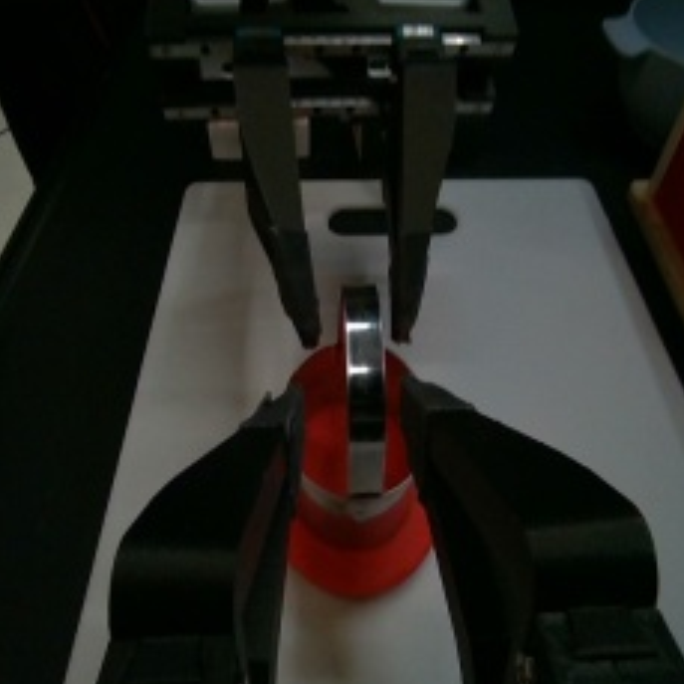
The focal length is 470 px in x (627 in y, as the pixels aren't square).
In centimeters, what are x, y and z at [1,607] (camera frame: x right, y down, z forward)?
(-13.9, 8.1, 18.4)

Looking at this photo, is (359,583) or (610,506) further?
(359,583)

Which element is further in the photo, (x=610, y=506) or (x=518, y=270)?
(x=518, y=270)

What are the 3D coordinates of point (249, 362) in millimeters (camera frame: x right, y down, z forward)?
(-50, 8, 250)

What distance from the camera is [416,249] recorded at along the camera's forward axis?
18.2 cm

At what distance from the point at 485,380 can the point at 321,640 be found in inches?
5.02

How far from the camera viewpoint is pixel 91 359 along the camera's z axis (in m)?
0.250

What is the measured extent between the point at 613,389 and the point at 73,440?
273 mm

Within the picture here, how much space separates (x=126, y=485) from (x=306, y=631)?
0.320 ft

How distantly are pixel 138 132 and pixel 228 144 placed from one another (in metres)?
0.082

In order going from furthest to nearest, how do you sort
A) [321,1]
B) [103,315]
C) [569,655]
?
[103,315]
[321,1]
[569,655]

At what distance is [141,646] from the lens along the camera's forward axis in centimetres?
6.9

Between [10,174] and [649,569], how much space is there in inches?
77.59

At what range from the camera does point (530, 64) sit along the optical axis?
1.403ft

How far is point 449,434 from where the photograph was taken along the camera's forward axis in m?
0.103

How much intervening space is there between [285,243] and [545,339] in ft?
0.529

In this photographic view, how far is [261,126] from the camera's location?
171 mm

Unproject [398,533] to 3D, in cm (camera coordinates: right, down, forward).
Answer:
(2.3, 5.8, 19.0)

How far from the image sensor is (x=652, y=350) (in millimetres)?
257

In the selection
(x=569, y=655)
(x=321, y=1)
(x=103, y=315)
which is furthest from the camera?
(x=103, y=315)

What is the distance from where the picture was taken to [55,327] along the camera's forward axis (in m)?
0.262

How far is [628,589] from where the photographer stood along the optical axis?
0.235 feet

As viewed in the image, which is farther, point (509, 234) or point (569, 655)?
point (509, 234)
